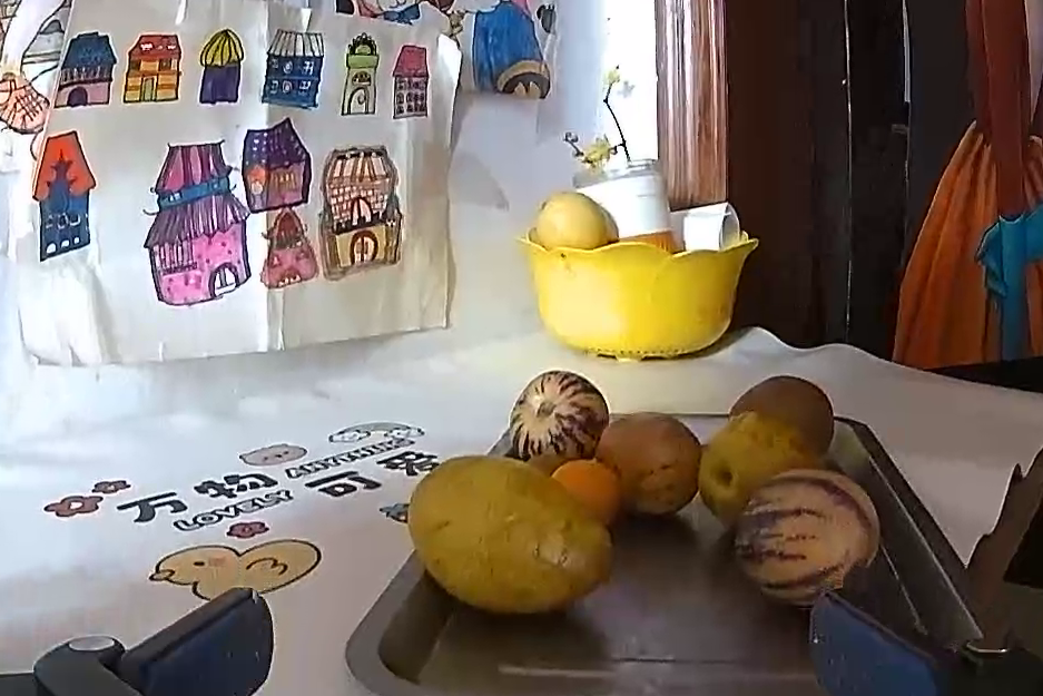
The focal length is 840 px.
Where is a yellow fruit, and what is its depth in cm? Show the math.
Position in the image: (497, 535)
Endpoints: (429, 473), (575, 600)
Size in pixels = sqrt((575 - 429)^2 + (600 - 473)^2) = 194 px
Real size: about 6.6 cm
Distance = focal length * real size / size in pixels = 840 * 6.6 / 194 = 28.6 cm
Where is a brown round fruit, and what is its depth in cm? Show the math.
Position in the image: (806, 530)
Endpoints: (751, 579), (859, 488)
Size in pixels = sqrt((859 - 751)^2 + (579 - 488)^2) = 141 px
Real size: about 4.8 cm
Distance = focal length * real size / size in pixels = 840 * 4.8 / 141 = 28.6 cm
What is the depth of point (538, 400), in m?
0.421
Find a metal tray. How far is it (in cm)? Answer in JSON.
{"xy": [682, 640], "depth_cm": 26.3}
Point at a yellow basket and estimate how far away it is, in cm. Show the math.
Position in the image: (627, 299)
Endpoints: (537, 298), (733, 299)
Size in pixels = sqrt((733 - 537)^2 + (299 - 298)^2) = 196 px
Real size: about 16.3 cm
Distance = focal length * real size / size in pixels = 840 * 16.3 / 196 = 69.9 cm
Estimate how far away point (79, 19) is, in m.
0.421
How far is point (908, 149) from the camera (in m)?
0.938
